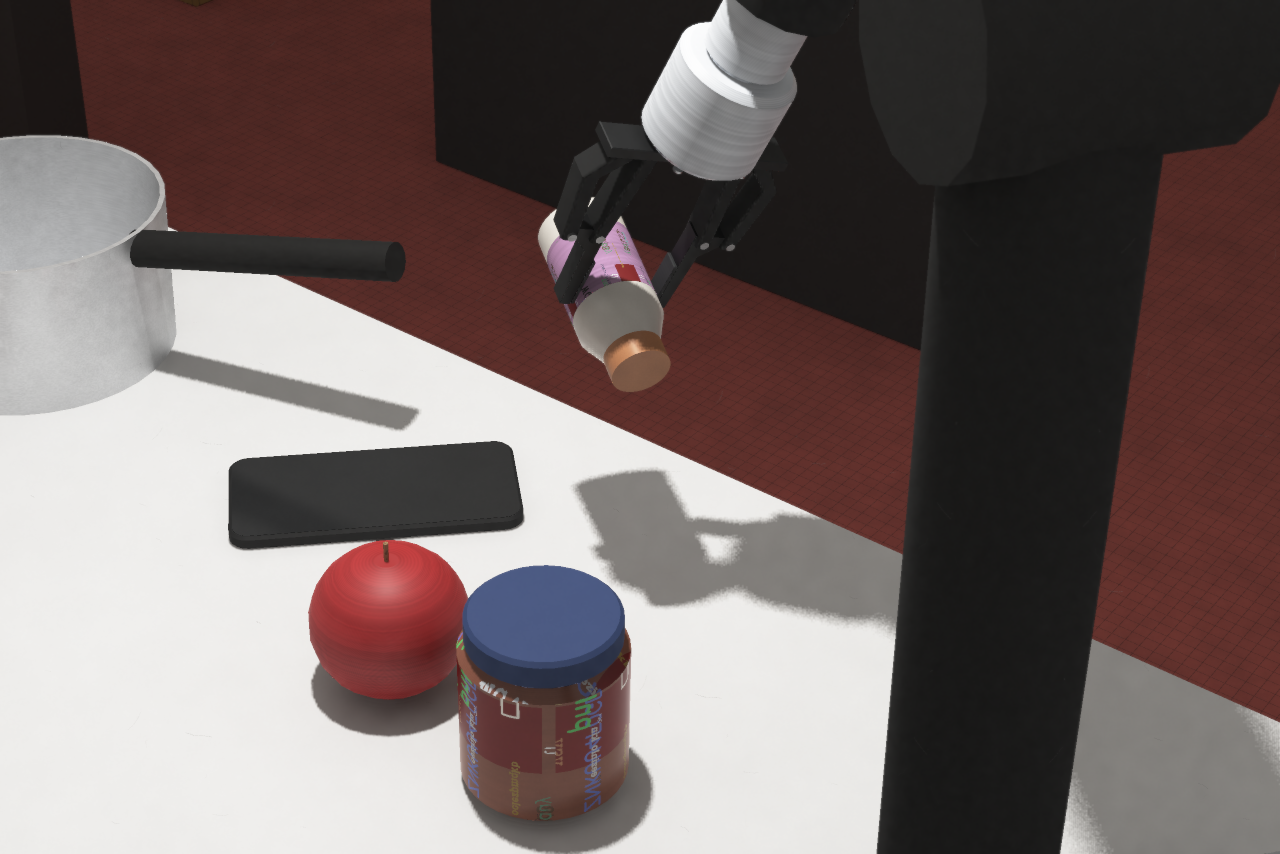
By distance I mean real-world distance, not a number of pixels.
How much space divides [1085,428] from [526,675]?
37.2cm

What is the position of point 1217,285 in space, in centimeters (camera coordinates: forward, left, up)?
(280.0, -73.5, 18.0)

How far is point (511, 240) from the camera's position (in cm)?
286.1

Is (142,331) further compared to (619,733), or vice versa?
(142,331)

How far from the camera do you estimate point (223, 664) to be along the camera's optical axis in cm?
108.8

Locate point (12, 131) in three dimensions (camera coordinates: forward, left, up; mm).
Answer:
(2740, 781, 368)

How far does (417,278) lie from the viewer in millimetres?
2775

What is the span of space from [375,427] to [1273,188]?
2062mm

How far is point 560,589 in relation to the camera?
3.247ft

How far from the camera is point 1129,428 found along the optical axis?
252.6 centimetres

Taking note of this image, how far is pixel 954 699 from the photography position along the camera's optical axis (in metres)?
0.70

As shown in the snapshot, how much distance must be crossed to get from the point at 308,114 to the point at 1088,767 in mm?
2305

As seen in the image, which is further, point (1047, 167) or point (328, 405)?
point (328, 405)

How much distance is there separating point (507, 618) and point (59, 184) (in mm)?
548

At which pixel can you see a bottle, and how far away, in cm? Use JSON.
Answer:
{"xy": [614, 308], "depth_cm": 106.0}

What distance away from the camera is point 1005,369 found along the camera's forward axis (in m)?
0.63

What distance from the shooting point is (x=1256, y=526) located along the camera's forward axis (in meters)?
2.37

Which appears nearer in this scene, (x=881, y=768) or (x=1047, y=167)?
(x=1047, y=167)
